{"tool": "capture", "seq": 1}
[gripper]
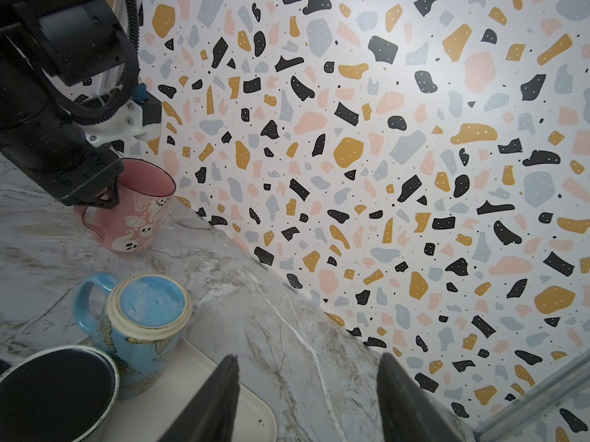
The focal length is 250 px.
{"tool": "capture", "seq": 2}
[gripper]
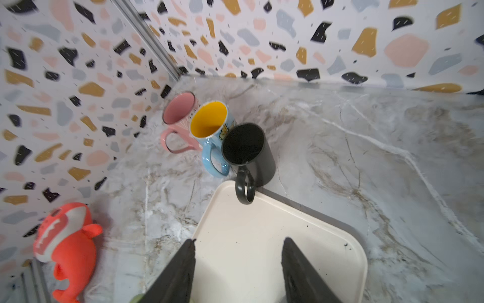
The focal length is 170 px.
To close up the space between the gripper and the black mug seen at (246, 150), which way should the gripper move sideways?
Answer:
right
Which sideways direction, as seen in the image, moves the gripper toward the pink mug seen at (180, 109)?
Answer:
left
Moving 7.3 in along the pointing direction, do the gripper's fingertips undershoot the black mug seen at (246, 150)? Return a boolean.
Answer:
true
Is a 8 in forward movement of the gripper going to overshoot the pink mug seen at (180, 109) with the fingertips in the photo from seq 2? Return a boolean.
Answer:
false
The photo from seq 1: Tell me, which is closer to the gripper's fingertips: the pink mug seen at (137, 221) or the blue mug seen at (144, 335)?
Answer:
the blue mug
